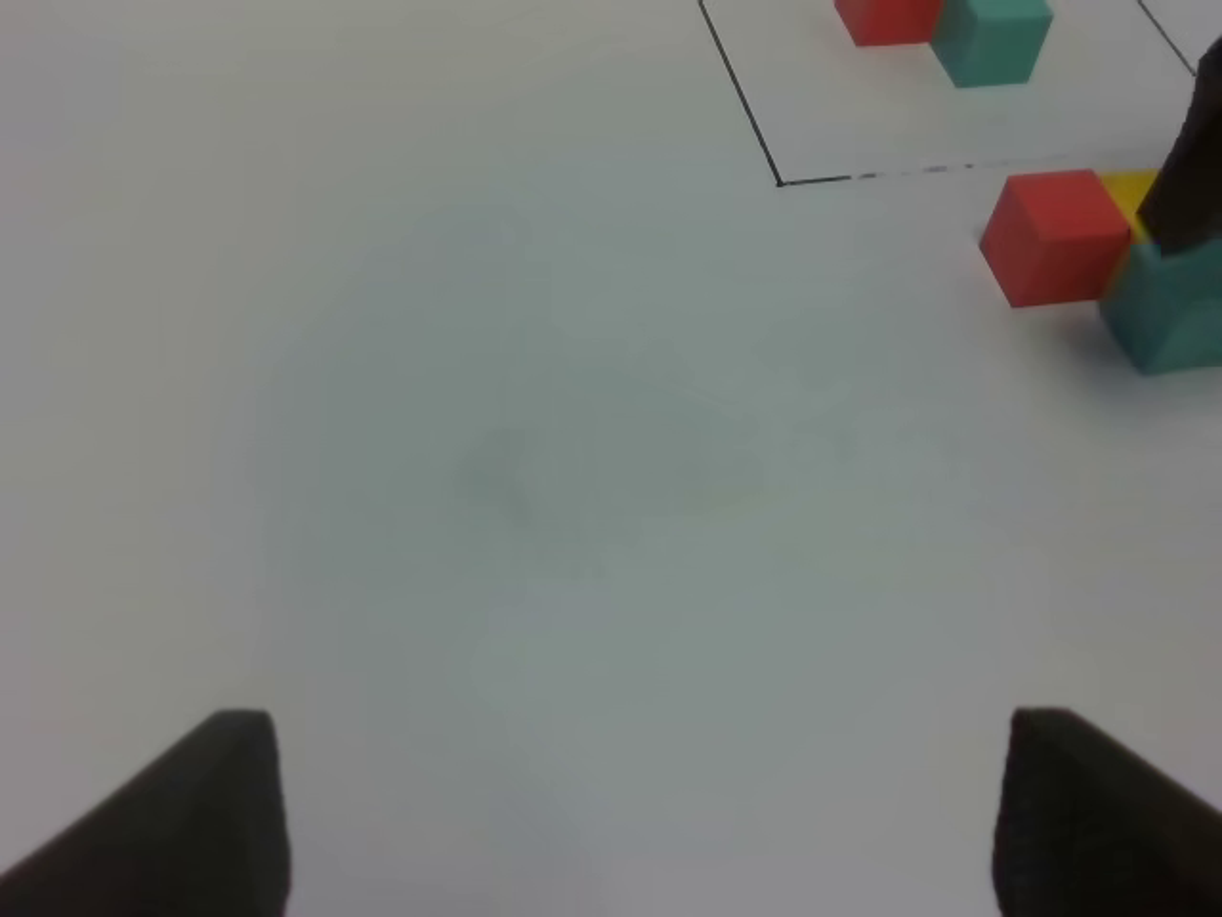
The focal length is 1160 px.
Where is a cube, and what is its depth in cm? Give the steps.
Position in the image: (986, 39)
Edge pixels: (932, 43), (1043, 43)
Apparent span = 1043 - 932 = 111 px
Actual span ≈ 5.5 cm
Depth = focal length × actual span / apparent span = 1160 × 5.5 / 111 = 57.5 cm
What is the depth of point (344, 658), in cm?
38.8
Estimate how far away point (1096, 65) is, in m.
0.597
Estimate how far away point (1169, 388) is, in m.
0.470
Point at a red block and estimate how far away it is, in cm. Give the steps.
Position in the image: (1054, 243)
Edge pixels: (981, 245), (1130, 231)
Apparent span = √((1130 - 981)² + (245 - 231)²) = 150 px
Actual span ≈ 6.1 cm
Depth = focal length × actual span / apparent span = 1160 × 6.1 / 150 = 47.2 cm
